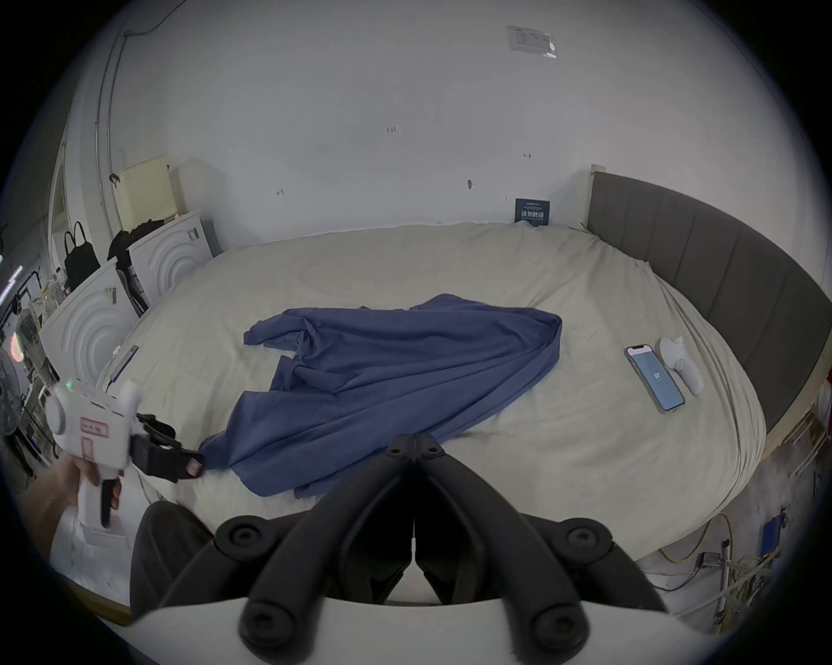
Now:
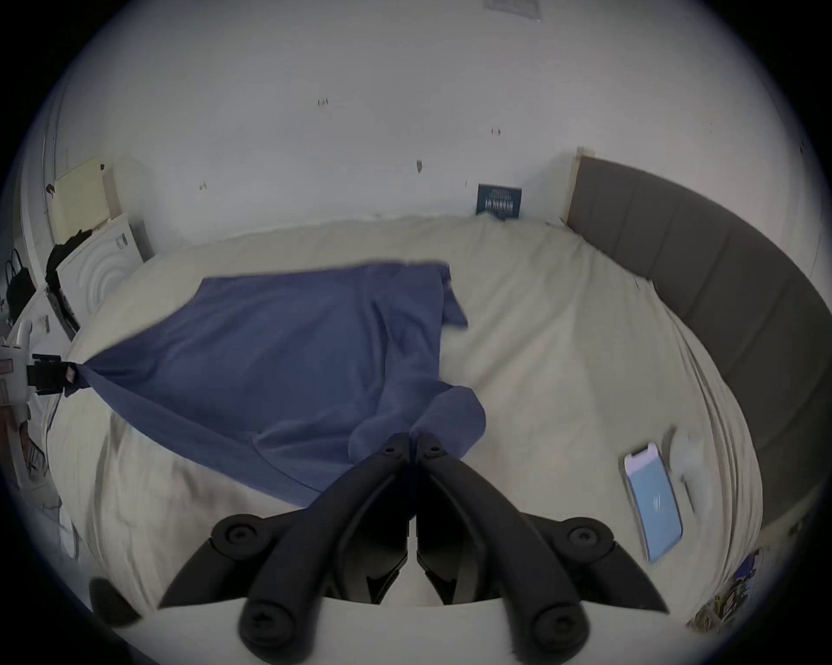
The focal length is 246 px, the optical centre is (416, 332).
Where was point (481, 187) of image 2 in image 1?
[518, 200]
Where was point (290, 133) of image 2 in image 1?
[364, 154]
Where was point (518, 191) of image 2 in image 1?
[546, 203]
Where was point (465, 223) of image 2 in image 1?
[508, 228]
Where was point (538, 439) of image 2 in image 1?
[569, 329]
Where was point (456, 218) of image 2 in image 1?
[500, 225]
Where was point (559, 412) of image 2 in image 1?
[580, 320]
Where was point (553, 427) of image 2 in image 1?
[577, 326]
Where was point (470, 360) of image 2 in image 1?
[527, 295]
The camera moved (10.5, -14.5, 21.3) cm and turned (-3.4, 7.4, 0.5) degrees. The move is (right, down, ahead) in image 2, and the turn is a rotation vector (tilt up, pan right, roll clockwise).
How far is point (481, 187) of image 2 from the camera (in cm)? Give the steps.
In image 1: (518, 200)
Lens distortion: too large to triangulate
Depth by eye ≈ 81.6 cm
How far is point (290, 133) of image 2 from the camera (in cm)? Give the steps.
In image 1: (364, 154)
Lens distortion: too large to triangulate
Depth by eye ≈ 64.5 cm
